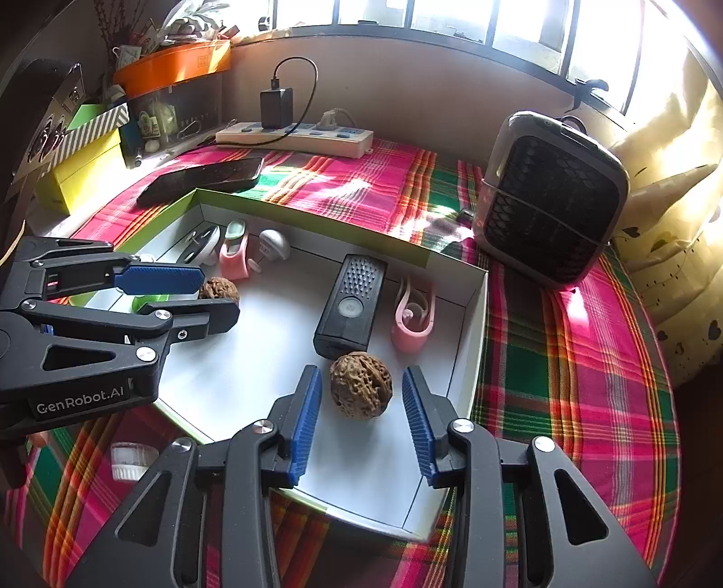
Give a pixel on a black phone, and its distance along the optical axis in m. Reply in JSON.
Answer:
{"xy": [204, 179], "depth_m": 0.262}

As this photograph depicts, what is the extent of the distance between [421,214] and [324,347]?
0.581 ft

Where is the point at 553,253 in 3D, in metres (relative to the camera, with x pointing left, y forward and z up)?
(-0.153, 0.178, 0.039)

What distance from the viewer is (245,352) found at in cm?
14.7

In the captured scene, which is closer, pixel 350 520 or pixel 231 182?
pixel 350 520

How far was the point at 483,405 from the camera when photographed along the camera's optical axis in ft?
0.457

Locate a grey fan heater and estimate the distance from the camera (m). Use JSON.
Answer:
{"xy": [549, 201], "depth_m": 0.159}

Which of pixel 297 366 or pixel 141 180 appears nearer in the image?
pixel 297 366

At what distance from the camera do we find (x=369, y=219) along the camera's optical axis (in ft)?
0.791

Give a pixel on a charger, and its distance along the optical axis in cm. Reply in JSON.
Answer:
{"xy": [276, 109], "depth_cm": 33.2}

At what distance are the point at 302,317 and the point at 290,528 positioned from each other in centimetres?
11.8

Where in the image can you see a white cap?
(129,459)

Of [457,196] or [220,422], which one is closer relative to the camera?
[220,422]

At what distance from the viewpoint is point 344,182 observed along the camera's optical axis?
28.6cm

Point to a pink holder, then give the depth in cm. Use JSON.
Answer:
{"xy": [237, 258], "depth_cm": 16.6}

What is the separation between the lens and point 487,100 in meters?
0.333

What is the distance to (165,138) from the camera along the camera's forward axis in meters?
0.378

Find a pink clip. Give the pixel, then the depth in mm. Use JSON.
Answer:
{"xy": [414, 321], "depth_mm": 154}

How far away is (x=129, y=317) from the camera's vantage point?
81mm

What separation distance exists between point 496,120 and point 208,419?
532 millimetres

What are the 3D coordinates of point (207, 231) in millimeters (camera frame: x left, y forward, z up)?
(115, 183, 55)

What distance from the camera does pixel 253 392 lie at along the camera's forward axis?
0.434 ft

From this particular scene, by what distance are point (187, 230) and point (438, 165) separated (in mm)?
341
